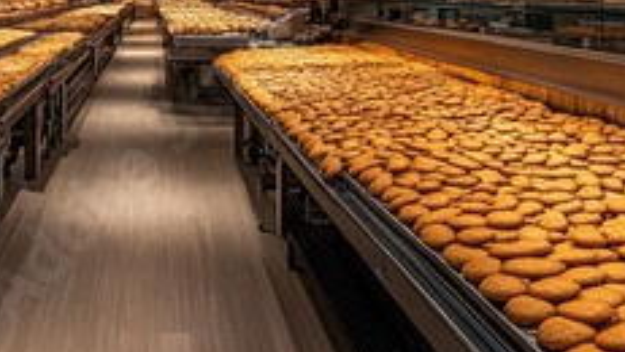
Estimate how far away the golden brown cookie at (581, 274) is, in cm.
174.2
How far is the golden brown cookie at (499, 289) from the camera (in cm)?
172.8
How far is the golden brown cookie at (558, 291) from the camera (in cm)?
167.9
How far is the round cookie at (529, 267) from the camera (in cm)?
179.3
